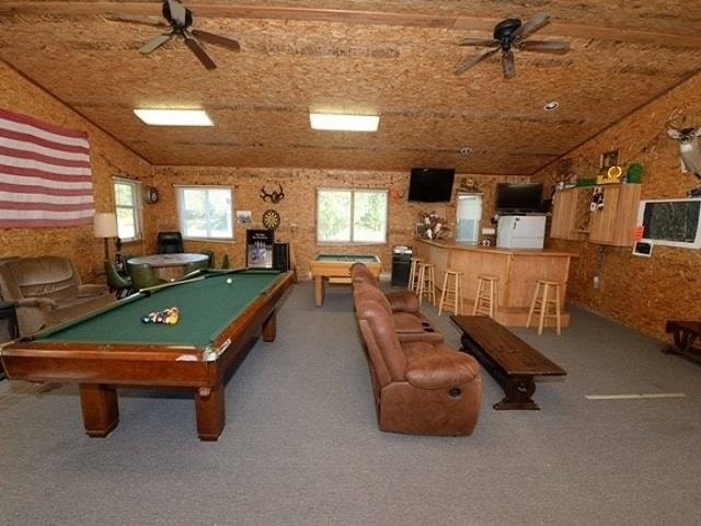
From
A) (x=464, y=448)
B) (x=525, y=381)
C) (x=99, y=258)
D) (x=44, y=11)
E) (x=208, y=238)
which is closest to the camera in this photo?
(x=464, y=448)

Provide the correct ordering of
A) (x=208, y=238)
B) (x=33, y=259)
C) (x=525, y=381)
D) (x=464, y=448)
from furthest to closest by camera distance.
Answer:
1. (x=208, y=238)
2. (x=33, y=259)
3. (x=525, y=381)
4. (x=464, y=448)

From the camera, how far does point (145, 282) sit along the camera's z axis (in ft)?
16.8

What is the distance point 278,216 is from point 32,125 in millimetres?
4419

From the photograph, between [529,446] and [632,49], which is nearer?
[529,446]

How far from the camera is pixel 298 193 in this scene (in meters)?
7.93

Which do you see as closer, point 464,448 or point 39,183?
point 464,448

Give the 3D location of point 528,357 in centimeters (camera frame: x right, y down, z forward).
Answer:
(160, 85, 296)

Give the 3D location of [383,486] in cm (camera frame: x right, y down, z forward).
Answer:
(21, 138, 203)

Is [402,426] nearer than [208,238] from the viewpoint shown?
Yes

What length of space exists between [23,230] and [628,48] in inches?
313

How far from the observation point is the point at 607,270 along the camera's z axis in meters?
5.65

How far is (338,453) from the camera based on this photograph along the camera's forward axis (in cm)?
229

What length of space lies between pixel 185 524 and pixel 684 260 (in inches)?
242

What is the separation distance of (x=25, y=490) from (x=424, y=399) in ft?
8.25

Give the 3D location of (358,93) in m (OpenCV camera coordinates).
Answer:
(0.12, -2.54, 4.92)

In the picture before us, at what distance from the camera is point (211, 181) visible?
7836 mm

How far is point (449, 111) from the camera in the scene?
5332mm

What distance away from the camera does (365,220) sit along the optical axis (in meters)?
8.20

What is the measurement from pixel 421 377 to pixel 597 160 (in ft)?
19.7

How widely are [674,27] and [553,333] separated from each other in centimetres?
383

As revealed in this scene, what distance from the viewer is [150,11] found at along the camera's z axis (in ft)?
11.5

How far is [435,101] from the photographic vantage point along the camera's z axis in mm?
5059
